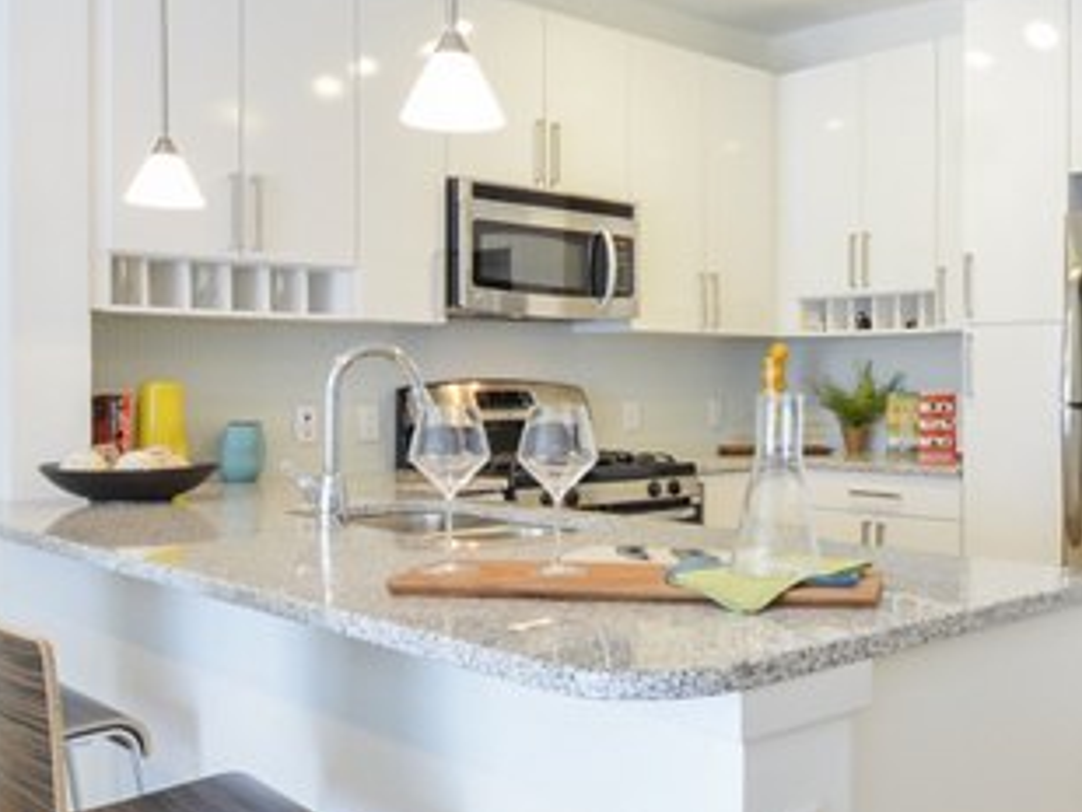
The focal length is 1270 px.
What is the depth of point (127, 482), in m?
2.76
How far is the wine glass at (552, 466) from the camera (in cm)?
210.0
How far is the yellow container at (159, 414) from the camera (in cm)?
344.1
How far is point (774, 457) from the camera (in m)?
1.64
